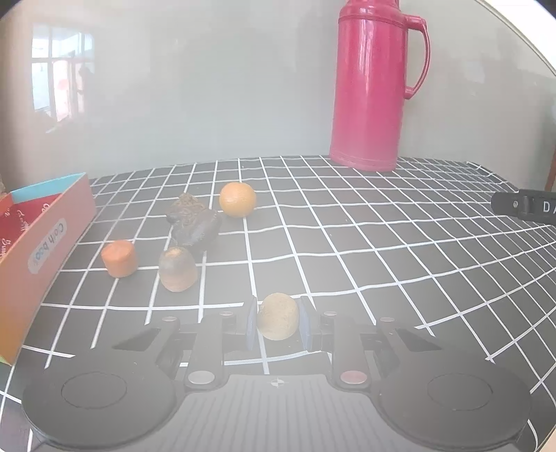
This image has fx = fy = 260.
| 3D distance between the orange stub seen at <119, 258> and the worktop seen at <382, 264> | 0.228 m |
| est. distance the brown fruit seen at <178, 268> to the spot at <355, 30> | 0.447 m |
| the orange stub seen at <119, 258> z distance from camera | 0.183 m |
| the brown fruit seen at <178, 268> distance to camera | 0.179 m |
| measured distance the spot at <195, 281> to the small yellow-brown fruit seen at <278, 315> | 0.094 m |
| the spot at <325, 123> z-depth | 0.486 m |
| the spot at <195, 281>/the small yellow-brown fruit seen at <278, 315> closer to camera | The small yellow-brown fruit seen at <278, 315> |
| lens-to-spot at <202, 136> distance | 0.457 m |
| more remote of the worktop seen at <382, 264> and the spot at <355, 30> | The spot at <355, 30> |
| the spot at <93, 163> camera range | 0.427 m |
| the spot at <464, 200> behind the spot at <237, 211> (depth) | 0.086 m |
